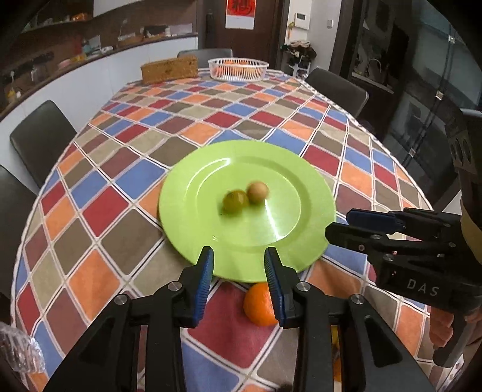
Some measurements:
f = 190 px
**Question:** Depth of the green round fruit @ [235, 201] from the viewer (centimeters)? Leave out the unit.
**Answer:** 20.5

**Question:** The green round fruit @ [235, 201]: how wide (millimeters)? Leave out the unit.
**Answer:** 30

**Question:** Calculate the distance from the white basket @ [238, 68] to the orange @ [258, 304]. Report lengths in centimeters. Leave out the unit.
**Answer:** 76.4

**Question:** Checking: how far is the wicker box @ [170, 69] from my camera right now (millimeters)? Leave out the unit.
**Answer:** 609

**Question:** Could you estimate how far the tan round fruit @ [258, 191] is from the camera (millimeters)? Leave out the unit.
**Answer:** 222

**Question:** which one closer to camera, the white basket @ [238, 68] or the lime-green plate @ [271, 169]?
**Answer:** lime-green plate

